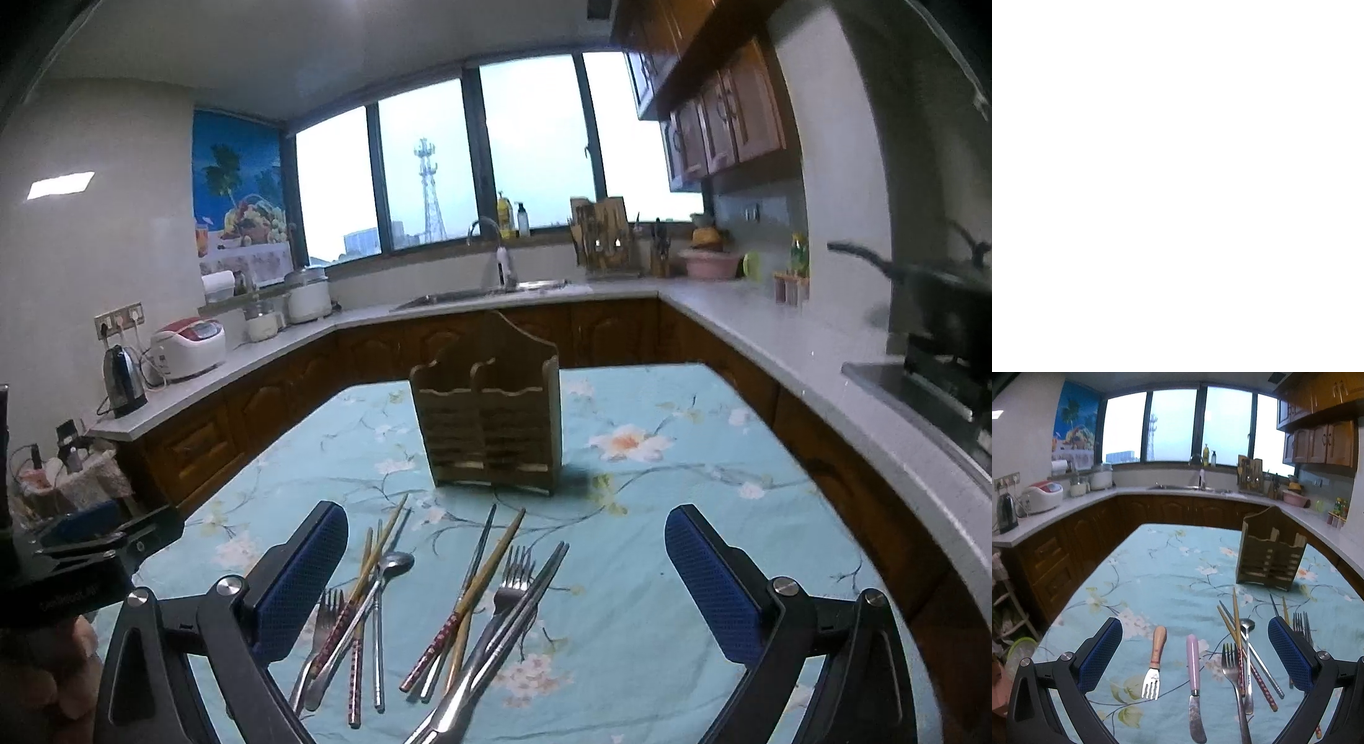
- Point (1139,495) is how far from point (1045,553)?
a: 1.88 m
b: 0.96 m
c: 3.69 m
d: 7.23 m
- b
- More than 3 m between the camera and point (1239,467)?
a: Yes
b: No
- b
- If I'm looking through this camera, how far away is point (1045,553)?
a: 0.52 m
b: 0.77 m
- b
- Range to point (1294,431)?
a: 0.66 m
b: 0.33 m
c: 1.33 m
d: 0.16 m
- c
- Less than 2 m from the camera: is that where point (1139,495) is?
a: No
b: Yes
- b
